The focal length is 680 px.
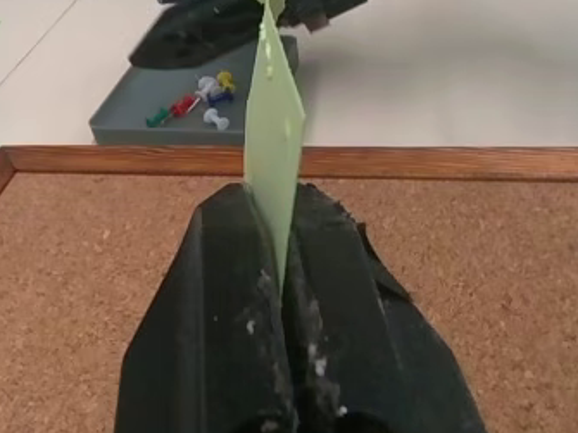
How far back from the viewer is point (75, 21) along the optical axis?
18.38 inches

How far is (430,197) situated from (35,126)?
22.3 cm

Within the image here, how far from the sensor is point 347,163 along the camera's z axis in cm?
27.3

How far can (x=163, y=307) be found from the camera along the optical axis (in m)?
0.069

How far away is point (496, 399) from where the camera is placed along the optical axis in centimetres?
19.3

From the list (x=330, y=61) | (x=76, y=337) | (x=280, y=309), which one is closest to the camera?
(x=280, y=309)

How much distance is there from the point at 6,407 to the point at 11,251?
0.075 metres

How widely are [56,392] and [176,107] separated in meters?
0.167

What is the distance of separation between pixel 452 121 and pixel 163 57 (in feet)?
0.427

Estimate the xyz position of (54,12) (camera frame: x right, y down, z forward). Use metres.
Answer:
(-0.177, -0.154, 0.484)

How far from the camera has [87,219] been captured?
0.272 metres

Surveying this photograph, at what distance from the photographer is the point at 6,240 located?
0.269 meters

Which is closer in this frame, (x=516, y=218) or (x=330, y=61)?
(x=516, y=218)

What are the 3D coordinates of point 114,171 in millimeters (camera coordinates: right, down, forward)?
(-77, -19, 293)

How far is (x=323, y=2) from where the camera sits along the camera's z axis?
0.283m

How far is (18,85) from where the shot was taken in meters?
0.405

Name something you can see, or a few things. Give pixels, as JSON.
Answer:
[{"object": "light-green note", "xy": [273, 99]}]

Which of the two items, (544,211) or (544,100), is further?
(544,100)
